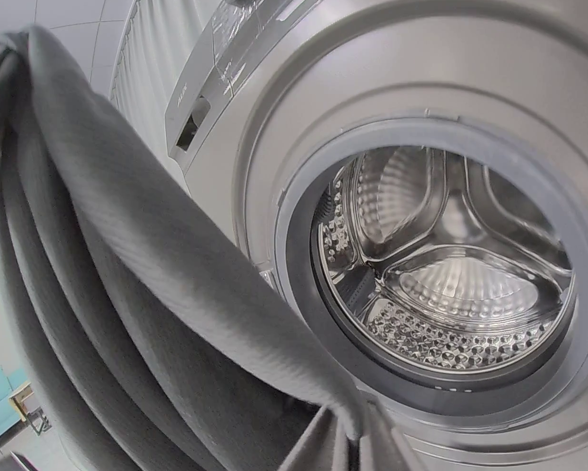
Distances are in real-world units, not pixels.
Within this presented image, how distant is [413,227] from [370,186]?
0.427 feet

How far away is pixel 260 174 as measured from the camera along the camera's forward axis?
0.278m

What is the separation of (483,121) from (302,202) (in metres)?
0.173

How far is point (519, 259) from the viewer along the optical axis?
31.8cm

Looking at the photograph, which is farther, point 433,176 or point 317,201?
point 433,176

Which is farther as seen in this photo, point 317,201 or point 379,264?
point 379,264

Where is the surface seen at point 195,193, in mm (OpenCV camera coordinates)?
(-159, -68, 396)

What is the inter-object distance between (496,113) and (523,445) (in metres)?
0.316

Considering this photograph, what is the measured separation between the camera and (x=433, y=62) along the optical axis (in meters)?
0.120

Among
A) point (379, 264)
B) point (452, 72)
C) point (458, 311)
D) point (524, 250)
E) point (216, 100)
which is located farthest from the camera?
point (379, 264)

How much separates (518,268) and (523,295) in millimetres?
58

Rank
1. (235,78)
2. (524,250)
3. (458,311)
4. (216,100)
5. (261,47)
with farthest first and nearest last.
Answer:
(458,311) > (524,250) > (216,100) > (235,78) > (261,47)

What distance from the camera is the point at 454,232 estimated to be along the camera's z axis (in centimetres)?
39.8

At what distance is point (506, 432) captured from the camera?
0.140 meters

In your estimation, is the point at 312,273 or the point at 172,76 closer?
the point at 312,273

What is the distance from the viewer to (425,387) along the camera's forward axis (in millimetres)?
261

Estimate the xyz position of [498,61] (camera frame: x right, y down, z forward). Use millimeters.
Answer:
(106, -102, 92)

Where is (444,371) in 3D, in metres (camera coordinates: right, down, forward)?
(0.199, 0.185, 0.263)

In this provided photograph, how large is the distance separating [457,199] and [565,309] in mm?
273

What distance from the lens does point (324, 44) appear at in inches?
6.37

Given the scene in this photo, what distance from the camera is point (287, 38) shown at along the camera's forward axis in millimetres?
175

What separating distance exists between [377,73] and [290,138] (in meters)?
0.102

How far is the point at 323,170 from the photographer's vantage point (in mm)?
204
